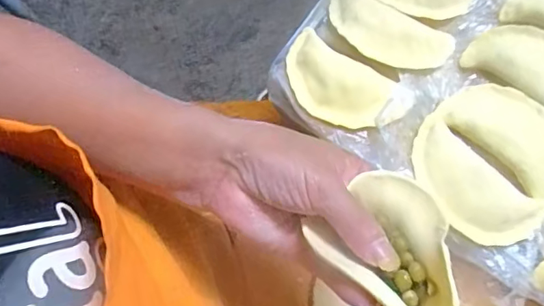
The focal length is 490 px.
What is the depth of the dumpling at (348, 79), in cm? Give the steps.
Edges: (290, 46), (401, 117)
Real size ≈ 10.5 cm
Size in the image = √((401 - 290)² + (117 - 46)²) = 132 px
Distance = focal length × real size / size in the image = 490 × 10.5 / 132 = 39.0 cm
